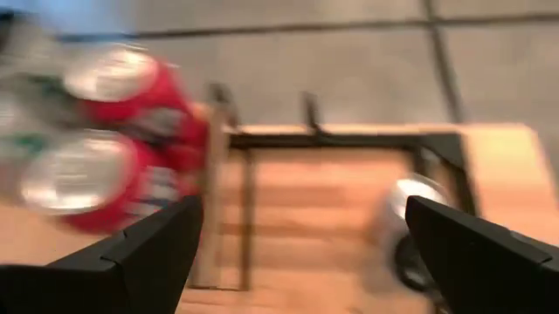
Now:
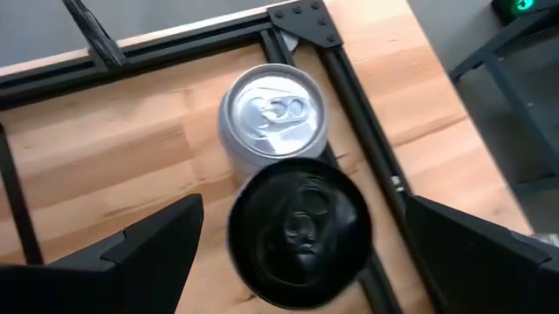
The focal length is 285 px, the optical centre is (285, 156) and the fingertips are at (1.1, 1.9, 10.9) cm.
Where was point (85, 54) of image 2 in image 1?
[304, 130]
